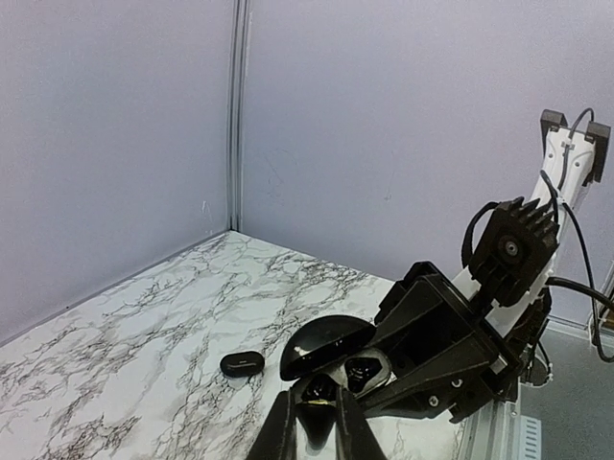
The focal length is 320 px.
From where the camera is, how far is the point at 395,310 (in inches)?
6.71

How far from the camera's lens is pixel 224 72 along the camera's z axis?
0.78 m

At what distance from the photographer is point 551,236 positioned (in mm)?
122

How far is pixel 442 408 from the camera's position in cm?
17.1

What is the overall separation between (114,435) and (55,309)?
0.36 m

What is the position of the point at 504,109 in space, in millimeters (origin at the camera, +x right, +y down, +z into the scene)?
(387, -257, 545)

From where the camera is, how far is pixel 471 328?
0.17 metres

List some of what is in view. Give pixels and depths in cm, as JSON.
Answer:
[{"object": "lid", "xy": [326, 345], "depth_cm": 12.8}]

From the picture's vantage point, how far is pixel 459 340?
0.17m

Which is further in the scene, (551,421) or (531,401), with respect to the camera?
(531,401)

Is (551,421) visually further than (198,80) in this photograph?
No

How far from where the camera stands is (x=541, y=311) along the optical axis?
0.832 feet

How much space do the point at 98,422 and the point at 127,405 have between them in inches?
1.97

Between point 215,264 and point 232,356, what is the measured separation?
0.33m

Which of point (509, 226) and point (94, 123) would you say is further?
point (94, 123)

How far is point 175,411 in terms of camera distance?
0.36m

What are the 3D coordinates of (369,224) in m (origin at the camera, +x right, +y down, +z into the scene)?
(0.137, -0.029, 0.776)

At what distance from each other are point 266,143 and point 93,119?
455 millimetres
